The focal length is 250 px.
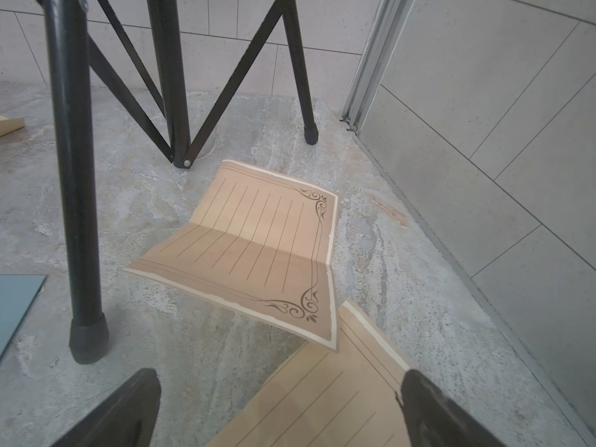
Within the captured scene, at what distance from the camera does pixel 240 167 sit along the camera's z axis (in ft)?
0.945

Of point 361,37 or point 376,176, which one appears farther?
point 361,37

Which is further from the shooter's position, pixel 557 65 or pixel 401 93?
pixel 401 93

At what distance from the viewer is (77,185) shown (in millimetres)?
106

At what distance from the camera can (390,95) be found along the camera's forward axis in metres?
0.387

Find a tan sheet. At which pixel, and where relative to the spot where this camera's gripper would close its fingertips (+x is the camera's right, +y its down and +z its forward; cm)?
(332,403), offset (2.9, 4.8, 6.0)

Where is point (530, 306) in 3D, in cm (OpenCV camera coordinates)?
(20.5, 6.9, 23.9)

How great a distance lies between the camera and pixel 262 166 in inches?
12.14

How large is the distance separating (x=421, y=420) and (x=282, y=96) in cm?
46.6

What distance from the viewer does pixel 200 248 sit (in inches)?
7.69

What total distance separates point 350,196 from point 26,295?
0.303 metres

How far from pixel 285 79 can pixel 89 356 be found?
44.0cm

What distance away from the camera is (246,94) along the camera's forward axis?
0.430 m

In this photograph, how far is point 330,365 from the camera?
168 mm

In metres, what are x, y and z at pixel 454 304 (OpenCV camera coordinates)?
(0.142, 0.070, 0.240)

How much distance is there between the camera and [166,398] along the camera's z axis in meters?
0.133

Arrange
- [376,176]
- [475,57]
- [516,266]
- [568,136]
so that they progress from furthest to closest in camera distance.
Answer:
[376,176]
[475,57]
[516,266]
[568,136]

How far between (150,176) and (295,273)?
18.0 cm
